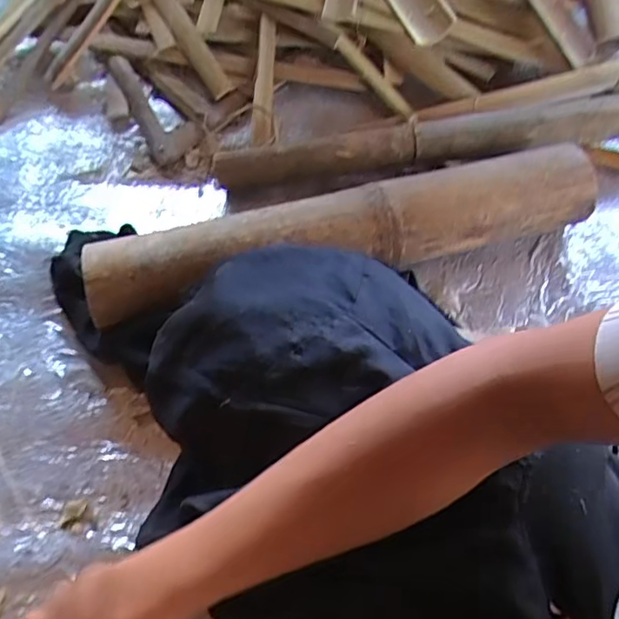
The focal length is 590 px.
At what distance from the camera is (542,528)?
37.3 centimetres

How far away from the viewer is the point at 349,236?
1.924 ft

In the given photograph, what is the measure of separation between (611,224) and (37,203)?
675 mm

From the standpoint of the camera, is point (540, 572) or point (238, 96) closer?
point (540, 572)

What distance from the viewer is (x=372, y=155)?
0.677 m

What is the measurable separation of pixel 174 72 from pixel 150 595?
65.8 centimetres

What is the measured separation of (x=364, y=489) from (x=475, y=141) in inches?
18.66

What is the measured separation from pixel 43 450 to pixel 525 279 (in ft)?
1.729

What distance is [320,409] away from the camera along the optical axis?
408 mm

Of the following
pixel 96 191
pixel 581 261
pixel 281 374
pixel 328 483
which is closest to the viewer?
pixel 328 483

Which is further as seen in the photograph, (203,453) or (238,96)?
(238,96)

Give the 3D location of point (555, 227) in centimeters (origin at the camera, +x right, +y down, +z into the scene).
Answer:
(26.8, -8.9, 64.2)

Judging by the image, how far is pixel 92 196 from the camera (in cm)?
71.8

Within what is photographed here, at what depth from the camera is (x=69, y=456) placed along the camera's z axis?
57.2 cm

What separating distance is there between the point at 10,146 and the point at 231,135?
0.282 m

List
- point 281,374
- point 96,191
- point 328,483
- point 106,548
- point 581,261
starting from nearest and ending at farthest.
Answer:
point 328,483 < point 281,374 < point 106,548 < point 581,261 < point 96,191

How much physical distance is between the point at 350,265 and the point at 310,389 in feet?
0.392

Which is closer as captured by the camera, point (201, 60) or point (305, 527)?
point (305, 527)

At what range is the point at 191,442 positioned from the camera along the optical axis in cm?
44.2

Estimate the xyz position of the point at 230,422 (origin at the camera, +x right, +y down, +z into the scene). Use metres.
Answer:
(-0.056, 0.081, 0.421)

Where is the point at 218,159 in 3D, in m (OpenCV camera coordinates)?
(-0.104, -0.172, 0.675)

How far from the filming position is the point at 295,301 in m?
0.442

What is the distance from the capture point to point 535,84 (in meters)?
0.716
